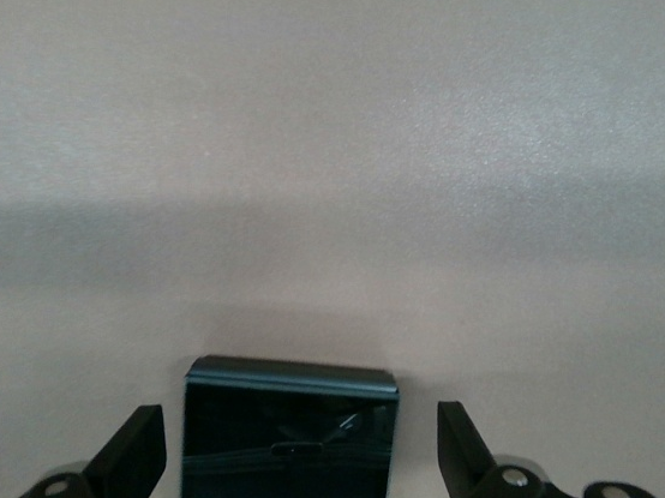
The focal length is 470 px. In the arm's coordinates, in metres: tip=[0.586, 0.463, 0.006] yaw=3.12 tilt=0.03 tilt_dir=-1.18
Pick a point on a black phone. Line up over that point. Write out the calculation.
Black phone: pixel (289, 445)
Where the gripper would land: (301, 412)
Offset right in the picture ≈ -0.004 m
Offset up in the picture ≈ -0.010 m
Picture right, in the arm's axes = (cos(yaw), sin(yaw)) = (cos(3.12), sin(3.12)) = (-1.000, 0.022)
Picture up, in the arm's axes = (-sin(yaw), cos(yaw)) = (-0.022, -1.000)
Move = offset right * picture right + offset up * picture up = -0.004 * (-1.000, 0.022) + (-0.010) * (-0.022, -1.000) = (0.004, 0.010) m
New position = tip + move = (0.586, 0.463) + (0.004, 0.010) = (0.590, 0.473) m
Length of the move = sqrt(0.004^2 + 0.010^2) = 0.011 m
Lined up already (within 0.02 m)? 0.011 < 0.02, so yes
